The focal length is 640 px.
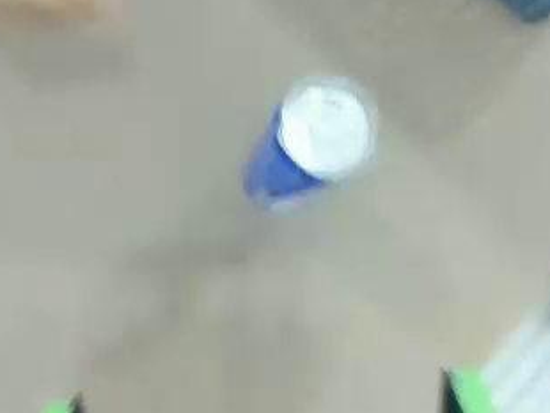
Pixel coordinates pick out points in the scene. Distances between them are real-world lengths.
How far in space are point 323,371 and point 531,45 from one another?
0.31 metres

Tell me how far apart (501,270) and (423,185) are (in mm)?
88

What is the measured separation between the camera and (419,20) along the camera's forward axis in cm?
47.6

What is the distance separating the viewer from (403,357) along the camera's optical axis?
0.44 meters

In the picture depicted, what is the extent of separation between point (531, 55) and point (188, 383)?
366 millimetres

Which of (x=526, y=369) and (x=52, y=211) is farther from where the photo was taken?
(x=526, y=369)

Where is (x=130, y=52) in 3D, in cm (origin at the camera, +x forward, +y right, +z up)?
(43.6, -10.1, 10.9)

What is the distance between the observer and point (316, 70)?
0.46m

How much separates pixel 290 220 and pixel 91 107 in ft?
0.52

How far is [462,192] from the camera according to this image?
462mm

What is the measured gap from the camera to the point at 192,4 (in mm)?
448

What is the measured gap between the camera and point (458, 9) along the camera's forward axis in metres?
0.48

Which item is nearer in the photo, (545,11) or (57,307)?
(57,307)

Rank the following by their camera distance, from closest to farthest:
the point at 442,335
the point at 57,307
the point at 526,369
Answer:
the point at 57,307, the point at 442,335, the point at 526,369

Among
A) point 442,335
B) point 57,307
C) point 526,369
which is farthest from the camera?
point 526,369

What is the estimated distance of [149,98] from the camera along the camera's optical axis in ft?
1.42

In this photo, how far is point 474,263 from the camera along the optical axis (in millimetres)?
456

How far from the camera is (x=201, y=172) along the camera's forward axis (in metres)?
0.43

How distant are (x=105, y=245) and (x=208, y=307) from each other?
0.08 meters

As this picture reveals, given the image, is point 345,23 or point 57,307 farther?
point 345,23

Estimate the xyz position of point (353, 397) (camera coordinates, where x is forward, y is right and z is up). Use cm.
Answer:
(42.8, 5.5, -13.1)

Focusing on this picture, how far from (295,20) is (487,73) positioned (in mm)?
156

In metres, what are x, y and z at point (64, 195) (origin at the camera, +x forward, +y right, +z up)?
(0.415, -0.140, 0.007)
